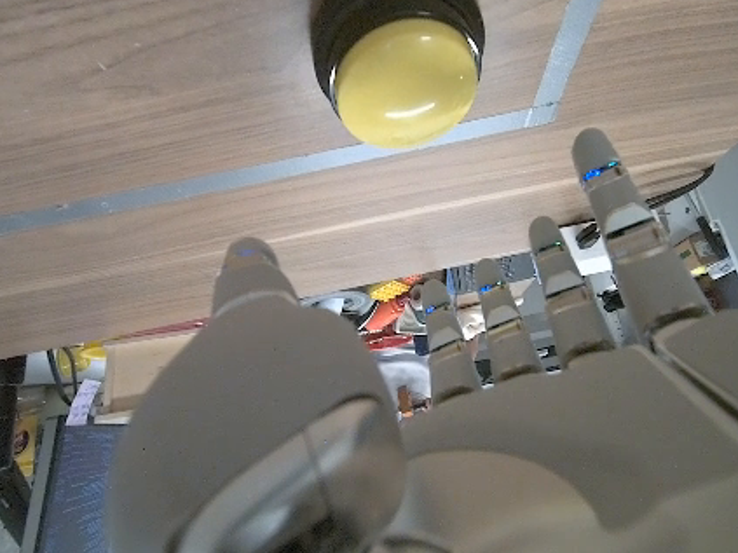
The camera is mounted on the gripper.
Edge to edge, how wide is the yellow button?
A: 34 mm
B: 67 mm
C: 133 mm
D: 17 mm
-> B
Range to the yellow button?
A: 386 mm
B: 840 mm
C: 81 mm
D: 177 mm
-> D
